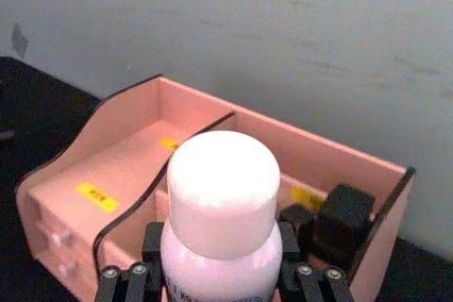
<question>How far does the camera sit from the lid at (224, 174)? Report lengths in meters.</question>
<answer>0.118</answer>
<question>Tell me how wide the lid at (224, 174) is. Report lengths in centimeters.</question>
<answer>3.1</answer>
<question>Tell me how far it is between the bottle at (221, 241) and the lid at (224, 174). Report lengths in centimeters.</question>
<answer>1.9</answer>
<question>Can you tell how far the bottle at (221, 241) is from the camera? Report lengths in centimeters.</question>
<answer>11.9</answer>
